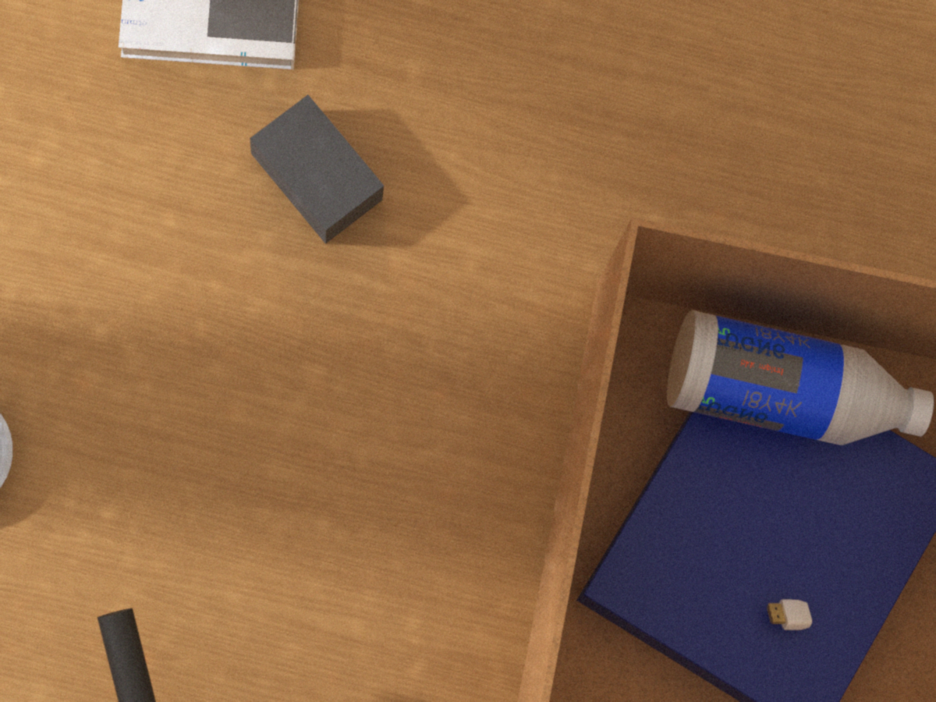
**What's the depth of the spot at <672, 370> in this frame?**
That's 4.8 feet.

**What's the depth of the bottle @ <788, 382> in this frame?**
That's 4.7 feet.

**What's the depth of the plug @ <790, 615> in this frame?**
That's 4.7 feet.

